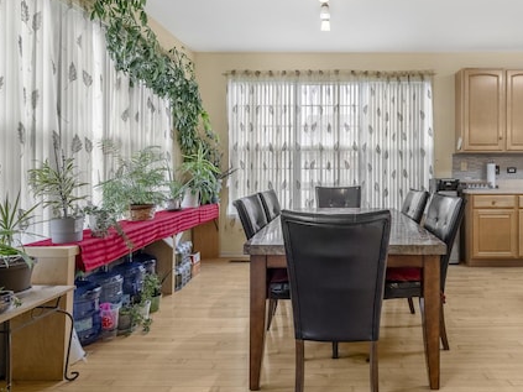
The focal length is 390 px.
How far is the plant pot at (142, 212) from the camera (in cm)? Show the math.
Endpoints: (129, 212), (155, 212)
Physical size ≈ 20.6 cm
Size in pixels = 155 - 129 = 26 px
Distance from the camera = focal length * physical size / size in pixels = 390 * 20.6 / 26 = 309.0 cm
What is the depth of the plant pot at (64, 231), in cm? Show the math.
Endpoints: (49, 228), (83, 228)
Physical size ≈ 19.9 cm
Size in pixels = 83 - 49 = 34 px
Distance from the camera = focal length * physical size / size in pixels = 390 * 19.9 / 34 = 228.3 cm
